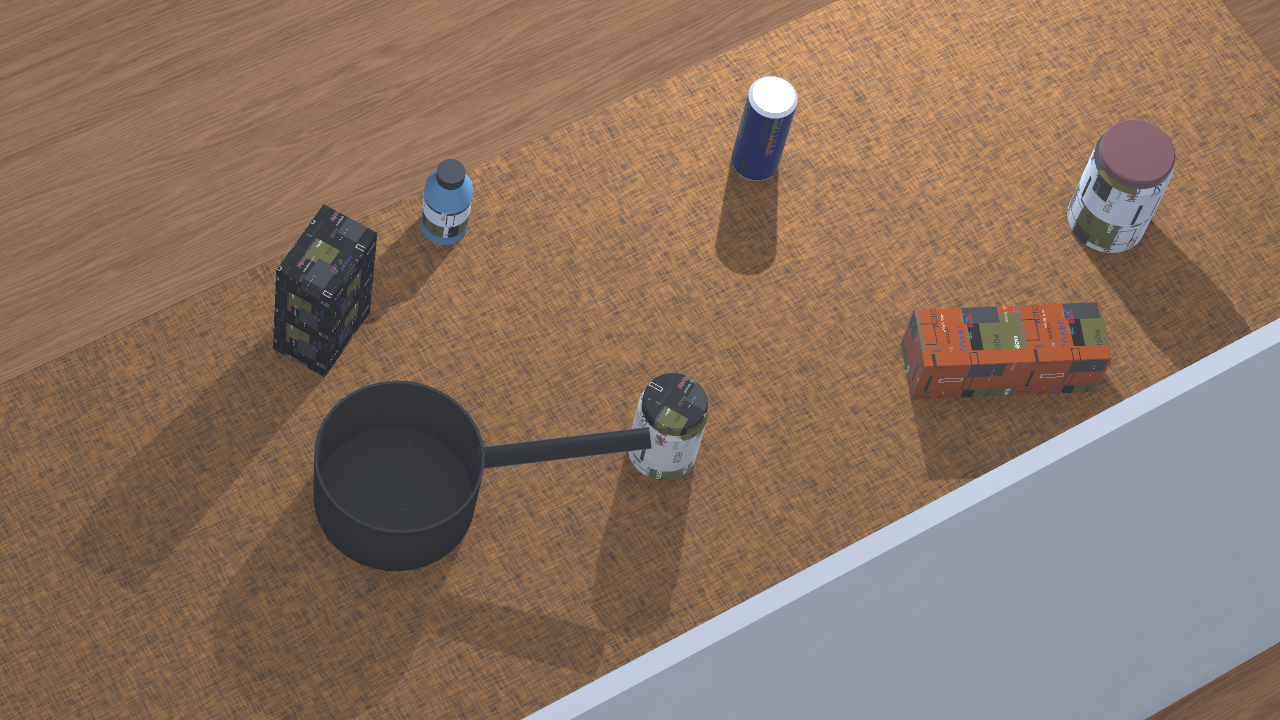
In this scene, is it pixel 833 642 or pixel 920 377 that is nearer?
pixel 833 642

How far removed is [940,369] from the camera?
337.7 centimetres

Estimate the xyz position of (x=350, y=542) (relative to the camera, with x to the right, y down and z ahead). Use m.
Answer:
(-0.289, 0.182, 3.232)

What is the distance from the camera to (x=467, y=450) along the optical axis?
3295mm

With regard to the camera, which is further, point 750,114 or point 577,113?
point 577,113

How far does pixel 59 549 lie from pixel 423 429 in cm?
38.9

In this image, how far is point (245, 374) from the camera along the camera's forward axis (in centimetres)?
335.2

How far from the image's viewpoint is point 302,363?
3.361 m

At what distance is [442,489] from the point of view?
3311mm

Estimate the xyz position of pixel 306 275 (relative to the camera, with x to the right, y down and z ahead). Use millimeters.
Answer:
(-332, -84, 3227)

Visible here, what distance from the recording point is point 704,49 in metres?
4.468

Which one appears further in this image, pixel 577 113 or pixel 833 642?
pixel 577 113

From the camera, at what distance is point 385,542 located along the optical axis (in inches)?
126.11

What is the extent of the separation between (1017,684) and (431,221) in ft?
2.650

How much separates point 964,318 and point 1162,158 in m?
0.277

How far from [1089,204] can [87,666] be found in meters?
1.172

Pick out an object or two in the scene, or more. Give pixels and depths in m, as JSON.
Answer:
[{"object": "can", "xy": [764, 128], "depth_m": 3.446}]

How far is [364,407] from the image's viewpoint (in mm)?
3286
